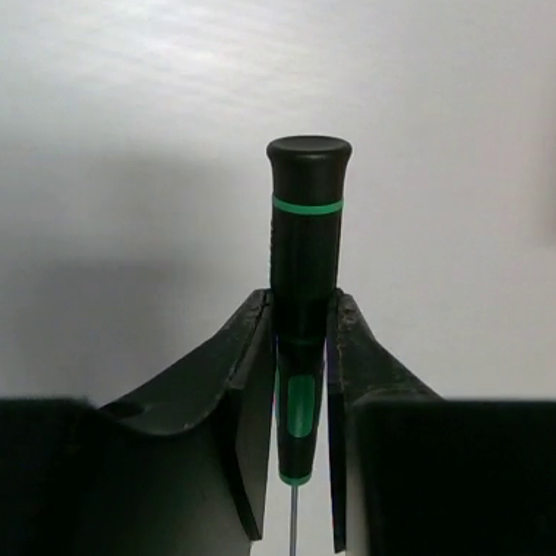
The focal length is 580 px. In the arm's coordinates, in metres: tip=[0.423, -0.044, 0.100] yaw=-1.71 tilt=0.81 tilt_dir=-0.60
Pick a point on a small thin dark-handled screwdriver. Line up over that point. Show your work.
Small thin dark-handled screwdriver: pixel (306, 221)
Going straight down, the gripper lands at: (221, 248)
Error right in the picture ≈ -0.008 m (measured parallel to the ground, though from here the point appears right of the landing spot)
Error up in the picture ≈ 0.025 m
Picture right, in the arm's axes = (cos(yaw), sin(yaw)) = (cos(-1.71), sin(-1.71)) = (-0.139, -0.990)
Picture up, in the arm's axes = (-sin(yaw), cos(yaw)) = (0.990, -0.139)
Move = error right * picture right + error up * picture up = -0.008 * (-0.139, -0.990) + 0.025 * (0.990, -0.139) = (0.026, 0.004) m
New position = tip + move = (0.423, -0.044) + (0.026, 0.004) = (0.449, -0.040) m
Distance to move = sqrt(0.026^2 + 0.004^2) = 0.026 m
Lined up before moving (within 0.02 m)? 0.026 >= 0.02, so no
